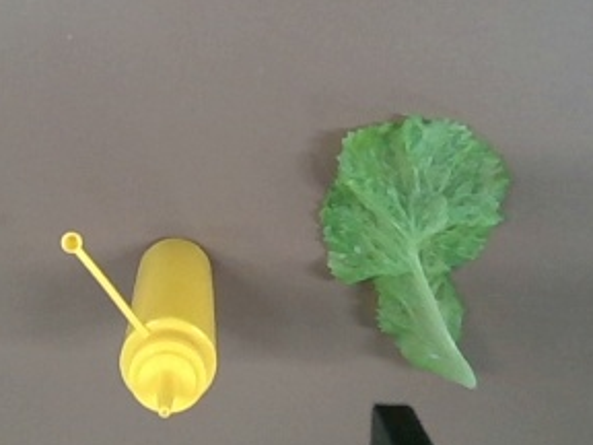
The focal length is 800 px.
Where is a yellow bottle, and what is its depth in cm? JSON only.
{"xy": [171, 355], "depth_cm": 38.1}
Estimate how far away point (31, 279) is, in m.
0.54
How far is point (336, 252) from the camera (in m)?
0.52
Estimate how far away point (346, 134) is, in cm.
51.0
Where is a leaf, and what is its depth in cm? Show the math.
Location: (412, 204)
Edge pixels: (391, 336), (427, 121)
Size in pixels = √((427 - 391)² + (336 - 121)²) = 218 px
Physical size ≈ 14.1 cm
Depth = focal length · physical size / size in pixels = 800 · 14.1 / 218 = 51.7 cm
